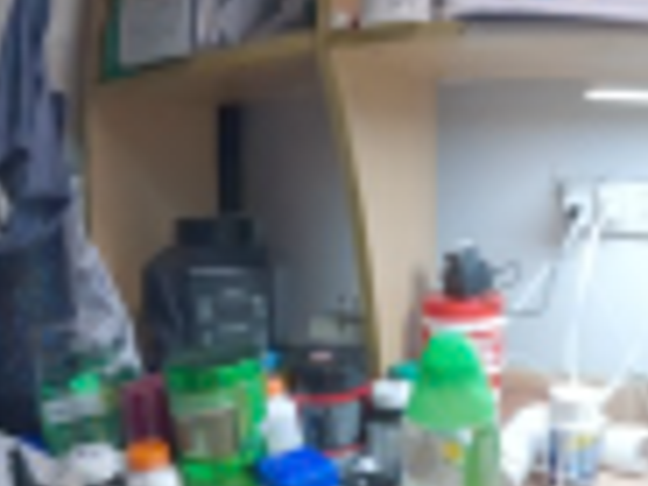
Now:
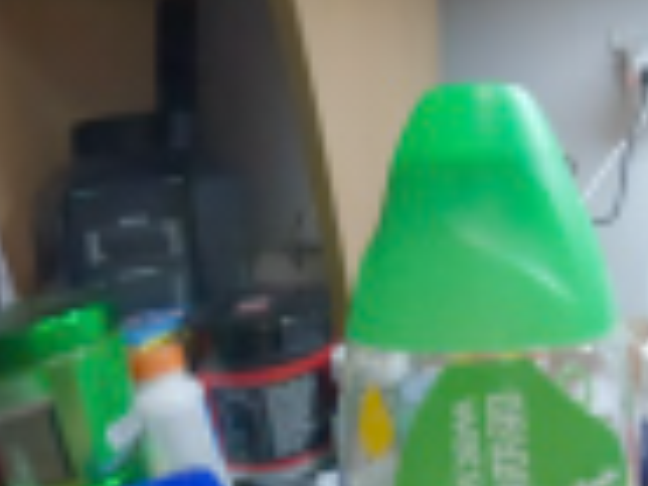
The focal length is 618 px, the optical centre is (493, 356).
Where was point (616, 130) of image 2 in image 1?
[552, 240]
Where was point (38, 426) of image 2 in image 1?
[223, 420]
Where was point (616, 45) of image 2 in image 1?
[557, 178]
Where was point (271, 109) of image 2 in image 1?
[305, 203]
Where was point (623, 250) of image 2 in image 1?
[549, 329]
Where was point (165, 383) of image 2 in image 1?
[275, 401]
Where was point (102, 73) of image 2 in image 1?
[180, 167]
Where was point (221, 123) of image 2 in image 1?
[264, 208]
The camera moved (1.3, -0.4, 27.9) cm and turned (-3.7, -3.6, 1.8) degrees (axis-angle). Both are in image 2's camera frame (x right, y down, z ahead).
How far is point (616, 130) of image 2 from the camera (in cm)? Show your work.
In image 1: (552, 240)
Lens distortion: too large to triangulate
Estimated depth ~ 57.3 cm
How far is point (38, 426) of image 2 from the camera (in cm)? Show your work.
In image 1: (223, 420)
Lens distortion: too large to triangulate
Estimated depth ~ 22.7 cm
